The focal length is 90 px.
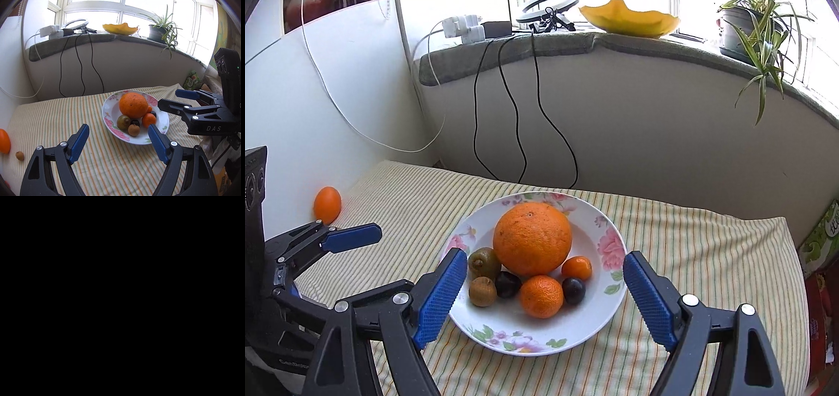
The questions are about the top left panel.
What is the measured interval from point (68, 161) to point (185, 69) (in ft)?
2.862

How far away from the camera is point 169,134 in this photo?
0.709 ft

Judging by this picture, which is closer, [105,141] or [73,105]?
[105,141]

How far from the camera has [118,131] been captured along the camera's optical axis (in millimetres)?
190

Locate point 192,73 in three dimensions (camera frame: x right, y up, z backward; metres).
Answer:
(0.671, 0.247, -0.623)

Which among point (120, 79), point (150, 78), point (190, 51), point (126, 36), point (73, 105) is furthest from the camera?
point (190, 51)

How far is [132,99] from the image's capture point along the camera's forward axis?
0.697 ft

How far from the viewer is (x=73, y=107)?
0.817 feet

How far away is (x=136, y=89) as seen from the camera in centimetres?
35.2

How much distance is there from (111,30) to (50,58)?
30.6 centimetres

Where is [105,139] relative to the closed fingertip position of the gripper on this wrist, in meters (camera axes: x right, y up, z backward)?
(-0.030, -0.054, -0.064)

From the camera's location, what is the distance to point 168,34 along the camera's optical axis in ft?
1.077

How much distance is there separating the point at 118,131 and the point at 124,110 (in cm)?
5.2

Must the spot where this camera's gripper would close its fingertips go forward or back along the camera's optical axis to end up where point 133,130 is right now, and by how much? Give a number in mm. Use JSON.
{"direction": "forward", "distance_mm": 54}

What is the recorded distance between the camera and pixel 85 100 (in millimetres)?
280

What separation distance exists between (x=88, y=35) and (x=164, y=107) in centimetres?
38.4

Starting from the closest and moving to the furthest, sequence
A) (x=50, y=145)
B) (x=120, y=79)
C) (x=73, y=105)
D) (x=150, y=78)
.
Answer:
(x=50, y=145) < (x=73, y=105) < (x=120, y=79) < (x=150, y=78)

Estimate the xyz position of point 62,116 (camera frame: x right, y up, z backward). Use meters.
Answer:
(-0.154, -0.044, -0.219)

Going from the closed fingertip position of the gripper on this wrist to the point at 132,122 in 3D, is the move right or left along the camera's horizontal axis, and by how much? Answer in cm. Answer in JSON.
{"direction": "right", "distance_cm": 3.3}

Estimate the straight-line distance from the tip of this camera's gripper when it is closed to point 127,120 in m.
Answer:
0.067

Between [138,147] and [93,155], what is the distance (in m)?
0.100

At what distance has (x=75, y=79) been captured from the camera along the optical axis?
38.8cm

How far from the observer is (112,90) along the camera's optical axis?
53.9 centimetres

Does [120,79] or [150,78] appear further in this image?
[150,78]

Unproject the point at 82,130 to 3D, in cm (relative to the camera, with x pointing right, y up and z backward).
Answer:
(-4.1, -3.4, -9.5)

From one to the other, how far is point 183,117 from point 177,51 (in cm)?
60.4
